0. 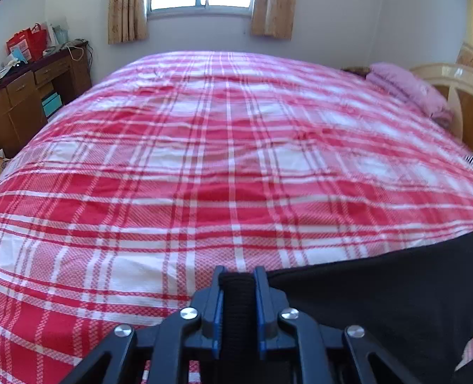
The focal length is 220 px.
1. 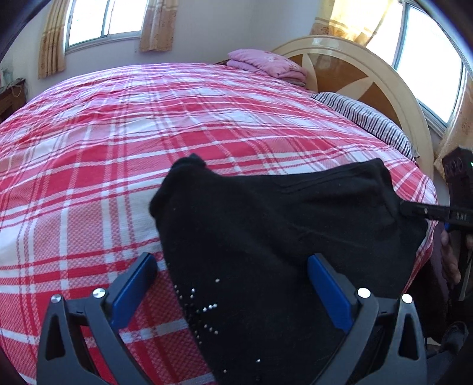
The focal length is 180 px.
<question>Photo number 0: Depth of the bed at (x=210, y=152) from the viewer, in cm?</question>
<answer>27.7</answer>
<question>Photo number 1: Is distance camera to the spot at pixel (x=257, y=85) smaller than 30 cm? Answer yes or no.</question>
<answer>no</answer>
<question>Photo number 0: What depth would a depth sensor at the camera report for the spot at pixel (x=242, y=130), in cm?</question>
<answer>32.8</answer>
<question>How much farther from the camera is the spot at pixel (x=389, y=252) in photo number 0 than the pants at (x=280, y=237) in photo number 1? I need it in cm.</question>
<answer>7.5</answer>
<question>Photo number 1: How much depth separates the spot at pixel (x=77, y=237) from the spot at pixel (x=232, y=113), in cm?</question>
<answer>20.3</answer>
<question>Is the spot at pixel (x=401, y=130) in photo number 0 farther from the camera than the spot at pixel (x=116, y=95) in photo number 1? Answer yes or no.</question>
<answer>yes</answer>
